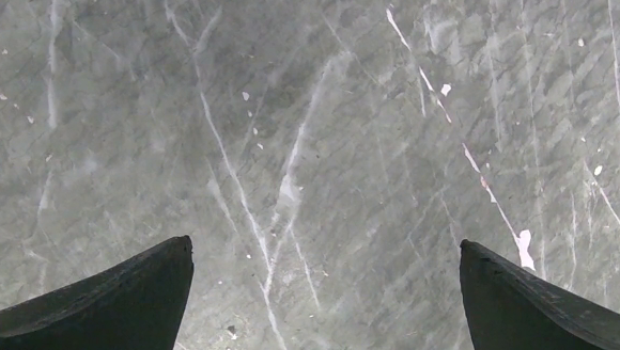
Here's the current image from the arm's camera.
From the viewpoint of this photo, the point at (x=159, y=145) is 0.266 m away.
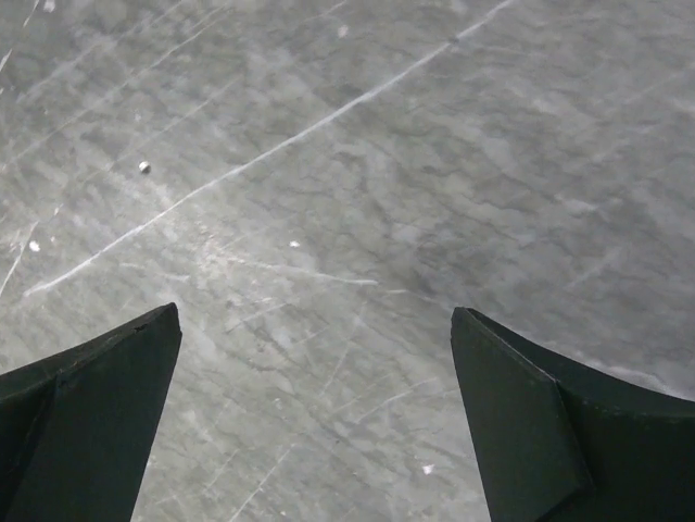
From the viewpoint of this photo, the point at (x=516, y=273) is 0.224 m away.
